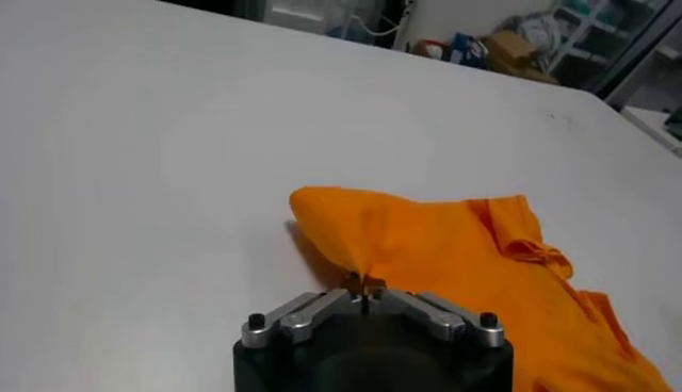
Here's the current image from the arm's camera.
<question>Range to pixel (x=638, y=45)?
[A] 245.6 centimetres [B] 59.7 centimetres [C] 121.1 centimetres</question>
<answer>[A]</answer>
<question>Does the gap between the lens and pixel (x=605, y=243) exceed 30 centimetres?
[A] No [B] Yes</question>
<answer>[B]</answer>
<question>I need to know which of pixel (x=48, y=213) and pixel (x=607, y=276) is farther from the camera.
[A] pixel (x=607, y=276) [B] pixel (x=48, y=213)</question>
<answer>[A]</answer>
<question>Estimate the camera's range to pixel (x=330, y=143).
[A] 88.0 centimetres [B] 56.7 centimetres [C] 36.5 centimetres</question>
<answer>[C]</answer>
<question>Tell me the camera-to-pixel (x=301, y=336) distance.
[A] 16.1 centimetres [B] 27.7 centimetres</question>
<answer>[A]</answer>
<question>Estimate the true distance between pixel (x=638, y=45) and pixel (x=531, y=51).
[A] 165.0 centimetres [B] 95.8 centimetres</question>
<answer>[B]</answer>
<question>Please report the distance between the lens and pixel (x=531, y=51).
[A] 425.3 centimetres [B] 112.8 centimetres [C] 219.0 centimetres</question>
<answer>[C]</answer>
